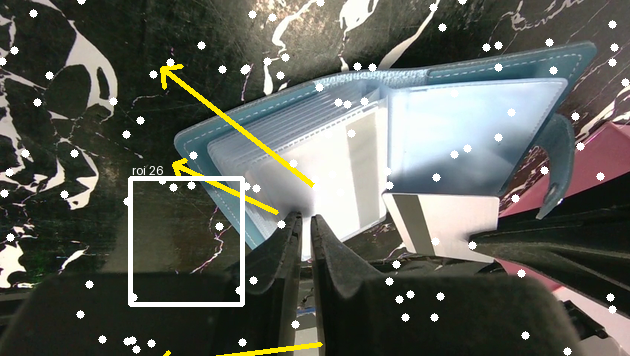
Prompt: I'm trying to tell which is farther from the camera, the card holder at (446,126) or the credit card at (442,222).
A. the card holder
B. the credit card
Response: B

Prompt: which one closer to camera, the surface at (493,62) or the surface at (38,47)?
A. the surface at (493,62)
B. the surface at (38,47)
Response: B

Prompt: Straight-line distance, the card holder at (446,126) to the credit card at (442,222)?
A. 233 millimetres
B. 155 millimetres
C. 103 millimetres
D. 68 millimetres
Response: D

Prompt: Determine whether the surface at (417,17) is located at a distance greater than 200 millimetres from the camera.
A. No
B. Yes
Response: A

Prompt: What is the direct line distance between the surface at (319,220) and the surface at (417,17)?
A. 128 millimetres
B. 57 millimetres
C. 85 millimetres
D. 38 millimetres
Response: C

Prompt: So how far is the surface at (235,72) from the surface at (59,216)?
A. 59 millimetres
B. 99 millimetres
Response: B

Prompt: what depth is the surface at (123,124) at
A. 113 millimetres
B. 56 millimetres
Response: A

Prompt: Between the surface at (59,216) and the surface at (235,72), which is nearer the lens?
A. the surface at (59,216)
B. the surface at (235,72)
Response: B

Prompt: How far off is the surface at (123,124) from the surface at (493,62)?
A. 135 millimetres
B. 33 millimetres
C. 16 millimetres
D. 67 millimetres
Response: A

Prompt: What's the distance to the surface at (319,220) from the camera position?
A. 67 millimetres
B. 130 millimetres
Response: B

